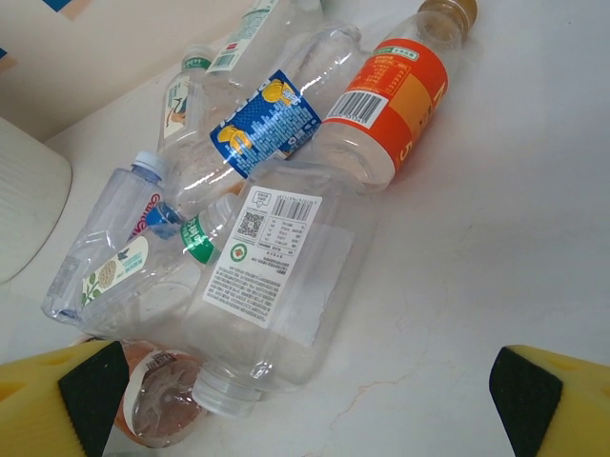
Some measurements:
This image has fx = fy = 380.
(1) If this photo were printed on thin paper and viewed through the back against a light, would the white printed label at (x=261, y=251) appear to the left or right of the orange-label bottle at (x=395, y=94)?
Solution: Right.
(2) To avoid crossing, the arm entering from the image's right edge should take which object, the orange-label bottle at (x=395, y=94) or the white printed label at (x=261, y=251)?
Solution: The orange-label bottle.
